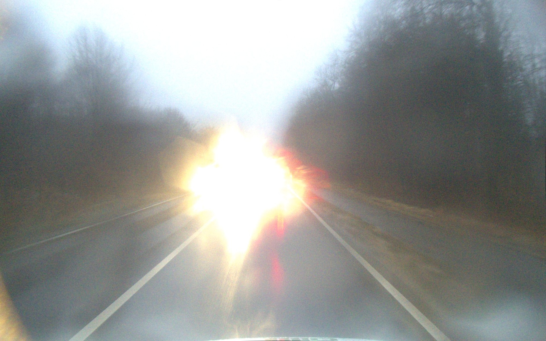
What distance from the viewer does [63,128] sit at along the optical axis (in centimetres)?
2925

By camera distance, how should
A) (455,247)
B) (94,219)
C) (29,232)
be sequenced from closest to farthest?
(455,247)
(29,232)
(94,219)

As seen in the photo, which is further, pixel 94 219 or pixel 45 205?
pixel 45 205

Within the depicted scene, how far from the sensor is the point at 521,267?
7507mm

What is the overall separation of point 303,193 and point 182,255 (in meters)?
13.2

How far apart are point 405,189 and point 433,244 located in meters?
23.0

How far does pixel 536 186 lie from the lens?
765 inches

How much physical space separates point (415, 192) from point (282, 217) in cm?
1173

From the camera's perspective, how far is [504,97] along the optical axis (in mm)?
23623

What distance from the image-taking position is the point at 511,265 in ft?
25.2

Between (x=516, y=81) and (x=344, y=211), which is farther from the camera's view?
(x=516, y=81)

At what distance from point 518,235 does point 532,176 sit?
9.71 metres

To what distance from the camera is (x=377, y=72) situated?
24.9 metres

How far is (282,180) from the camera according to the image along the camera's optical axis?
70.4 ft

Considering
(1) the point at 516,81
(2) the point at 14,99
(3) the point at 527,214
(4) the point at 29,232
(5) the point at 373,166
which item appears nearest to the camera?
(4) the point at 29,232

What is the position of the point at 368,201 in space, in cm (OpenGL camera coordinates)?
(465, -163, -2331)

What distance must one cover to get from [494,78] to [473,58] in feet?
11.5

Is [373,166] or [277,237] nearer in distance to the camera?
[277,237]

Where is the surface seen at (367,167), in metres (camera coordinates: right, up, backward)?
(8.43, -0.01, -43.02)

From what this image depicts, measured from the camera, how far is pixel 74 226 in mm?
13478

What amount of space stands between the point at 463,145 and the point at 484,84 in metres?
3.13

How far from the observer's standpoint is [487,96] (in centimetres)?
2041

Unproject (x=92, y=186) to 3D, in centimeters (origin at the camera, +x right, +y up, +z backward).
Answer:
(-1203, -116, -2992)
